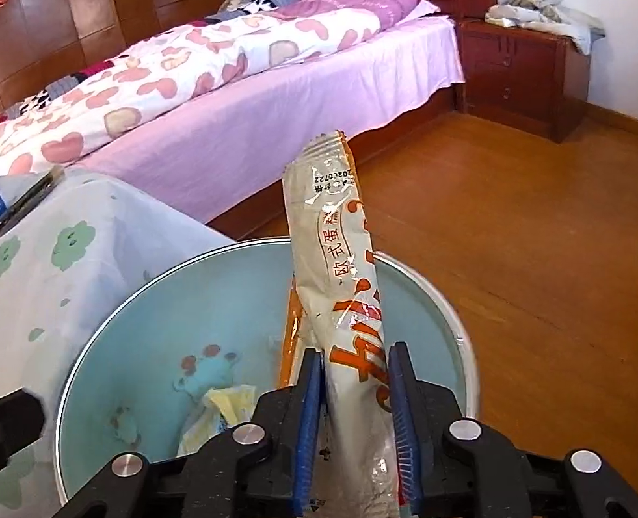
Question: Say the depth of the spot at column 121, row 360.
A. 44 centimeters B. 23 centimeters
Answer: B. 23 centimeters

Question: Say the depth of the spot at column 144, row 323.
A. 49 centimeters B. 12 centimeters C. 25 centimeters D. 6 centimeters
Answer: C. 25 centimeters

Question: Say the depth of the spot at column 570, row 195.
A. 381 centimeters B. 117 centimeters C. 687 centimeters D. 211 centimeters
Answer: B. 117 centimeters

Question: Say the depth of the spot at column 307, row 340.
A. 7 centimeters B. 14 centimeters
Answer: B. 14 centimeters

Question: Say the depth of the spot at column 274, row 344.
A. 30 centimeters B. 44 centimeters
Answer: A. 30 centimeters

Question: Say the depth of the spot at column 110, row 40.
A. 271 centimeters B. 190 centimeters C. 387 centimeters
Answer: A. 271 centimeters

